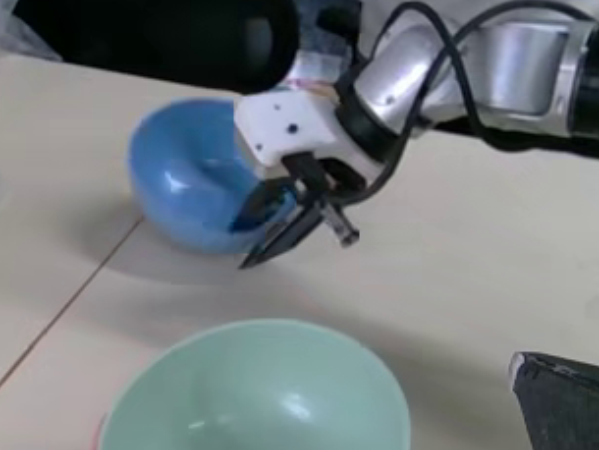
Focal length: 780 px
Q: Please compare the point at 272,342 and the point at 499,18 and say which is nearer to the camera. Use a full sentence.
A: Looking at the point at 272,342 and the point at 499,18, what sits nearer the lens is the point at 272,342.
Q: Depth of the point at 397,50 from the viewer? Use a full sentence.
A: Along the camera's viewing axis, the point at 397,50 is 443 mm out.
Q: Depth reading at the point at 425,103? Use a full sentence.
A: The point at 425,103 has a depth from the camera of 435 mm.
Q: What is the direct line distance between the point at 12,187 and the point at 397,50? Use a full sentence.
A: The vector from the point at 12,187 to the point at 397,50 has a length of 301 mm.
